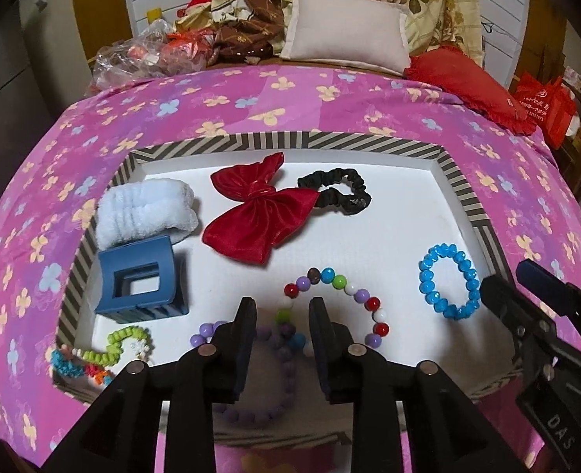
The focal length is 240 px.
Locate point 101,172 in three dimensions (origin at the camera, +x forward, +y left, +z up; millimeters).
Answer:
(245, 256, 90)

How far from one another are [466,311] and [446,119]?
362 millimetres

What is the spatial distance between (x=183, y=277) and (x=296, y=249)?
0.285ft

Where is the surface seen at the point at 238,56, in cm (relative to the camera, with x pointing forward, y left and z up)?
(56.4, 15.3, 54.6)

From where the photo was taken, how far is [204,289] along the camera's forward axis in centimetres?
15.9

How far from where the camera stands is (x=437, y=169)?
0.221m

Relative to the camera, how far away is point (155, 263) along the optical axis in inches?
5.59

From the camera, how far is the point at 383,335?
13.6 centimetres

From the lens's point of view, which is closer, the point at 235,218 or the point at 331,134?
the point at 235,218

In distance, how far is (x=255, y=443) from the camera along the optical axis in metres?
0.082

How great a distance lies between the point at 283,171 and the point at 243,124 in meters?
0.093

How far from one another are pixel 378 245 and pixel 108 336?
216 mm

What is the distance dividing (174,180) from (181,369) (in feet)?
0.479

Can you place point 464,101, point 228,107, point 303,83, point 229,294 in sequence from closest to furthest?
point 229,294 < point 228,107 < point 303,83 < point 464,101

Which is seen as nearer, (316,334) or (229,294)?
(316,334)

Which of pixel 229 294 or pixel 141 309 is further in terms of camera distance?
pixel 229 294

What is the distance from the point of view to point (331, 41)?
530 millimetres

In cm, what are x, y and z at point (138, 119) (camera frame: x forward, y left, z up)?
(32.5, 26.7, 21.0)

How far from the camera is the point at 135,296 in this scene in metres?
0.126

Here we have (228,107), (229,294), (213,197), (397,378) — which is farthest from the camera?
(228,107)

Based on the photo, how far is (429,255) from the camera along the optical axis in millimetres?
169

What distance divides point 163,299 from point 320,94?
351 millimetres

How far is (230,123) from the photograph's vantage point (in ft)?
0.945
